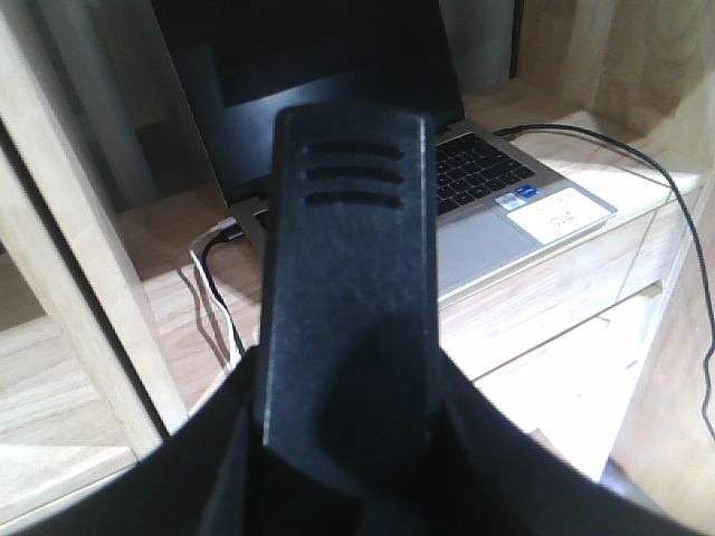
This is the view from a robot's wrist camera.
Is the gap between the camera and the stapler at (349,257) smaller than 6 inches?
Yep.

I'd like the distance from the camera to the point at (617,398).
33.9 inches.

From the camera, how far is the point at (581,261)?
21.5 inches.

Measure the stapler at (349,257) to the point at (581,299), straight line.
21.7 inches.

From this vantage point, how far off is the point at (235,290)?
19.7 inches.

Distance of the point at (581,299) from the lens?
23.2 inches.

